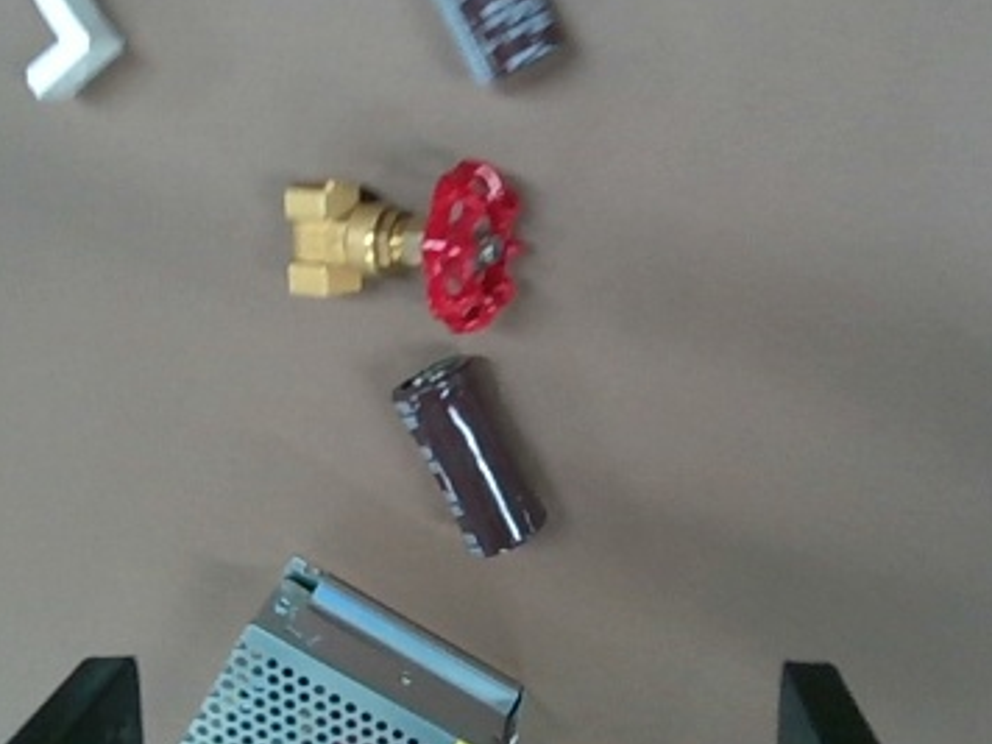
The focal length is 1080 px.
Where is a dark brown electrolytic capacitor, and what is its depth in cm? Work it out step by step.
Pixel: (447, 411)
Edges: (429, 366), (517, 543)
Apparent size = √((517 − 429)² + (543 − 366)²) = 198 px
Physical size ≈ 6.5 cm
Distance = focal length × physical size / apparent size = 1080 × 6.5 / 198 = 35.5 cm
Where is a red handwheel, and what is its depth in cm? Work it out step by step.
Pixel: (472, 243)
Edges: (456, 329), (487, 165)
Apparent size = √((487 − 456)² + (329 − 165)²) = 167 px
Physical size ≈ 5.0 cm
Distance = focal length × physical size / apparent size = 1080 × 5.0 / 167 = 32.3 cm
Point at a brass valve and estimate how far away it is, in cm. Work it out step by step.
Pixel: (346, 238)
Edges: (350, 181), (355, 290)
Apparent size = √((355 − 350)² + (290 − 181)²) = 109 px
Physical size ≈ 3.4 cm
Distance = focal length × physical size / apparent size = 1080 × 3.4 / 109 = 33.7 cm
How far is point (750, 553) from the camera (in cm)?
37.3
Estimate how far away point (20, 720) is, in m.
0.42
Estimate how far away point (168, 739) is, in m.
0.42
